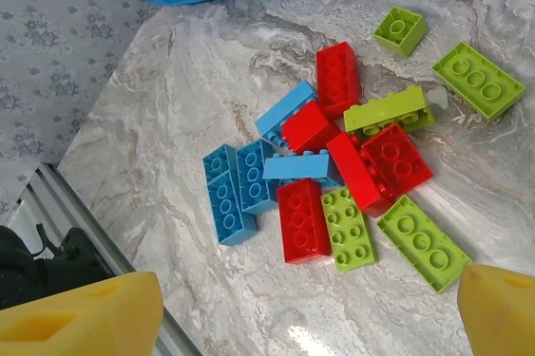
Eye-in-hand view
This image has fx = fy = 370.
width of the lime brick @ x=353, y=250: 30 millimetres
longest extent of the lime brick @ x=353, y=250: 63 millimetres
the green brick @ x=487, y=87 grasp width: 32 millimetres
